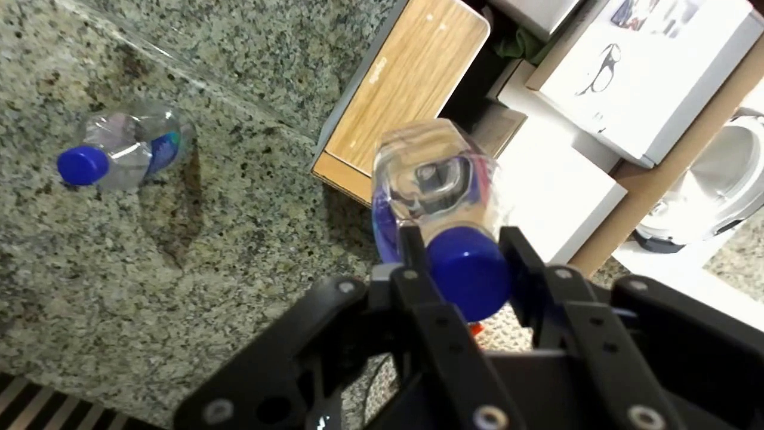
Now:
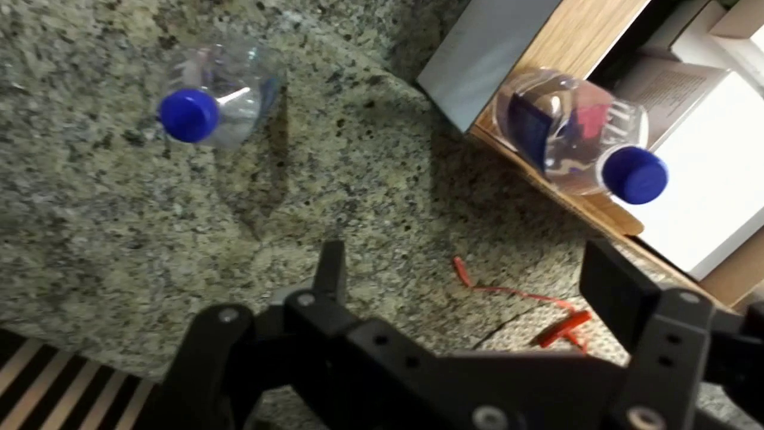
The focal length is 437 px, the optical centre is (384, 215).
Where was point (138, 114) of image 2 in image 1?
hidden
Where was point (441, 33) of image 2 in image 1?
[340, 89]
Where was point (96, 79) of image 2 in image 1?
[39, 138]
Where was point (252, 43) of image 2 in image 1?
[165, 105]
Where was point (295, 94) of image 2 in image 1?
[204, 144]
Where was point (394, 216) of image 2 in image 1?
[298, 243]
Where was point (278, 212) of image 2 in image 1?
[196, 242]
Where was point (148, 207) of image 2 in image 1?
[84, 242]
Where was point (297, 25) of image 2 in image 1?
[202, 90]
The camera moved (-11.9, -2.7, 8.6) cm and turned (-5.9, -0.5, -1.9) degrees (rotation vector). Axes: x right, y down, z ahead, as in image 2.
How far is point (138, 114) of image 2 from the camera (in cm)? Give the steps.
In image 1: hidden, so can't triangulate
Depth ≈ 41.7 cm
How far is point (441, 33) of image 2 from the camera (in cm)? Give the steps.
In image 1: (340, 89)
Lens distortion: small
Corrected for the turn = (340, 89) rotated by (5.9, 0.5, 1.9) degrees = (347, 37)
Parallax in x = 347 − 441 = -94 px
Pixels from centre = 347 − 384 = -37 px
Depth = (focal length × move right − pixels from centre × move ahead) / parallax = (437 × (-11.9) − (-37) × 8.6) / (-94) = (-5200.3 − (-318.2)) / (-94) = -4882.1 / (-94) = 51.9 cm
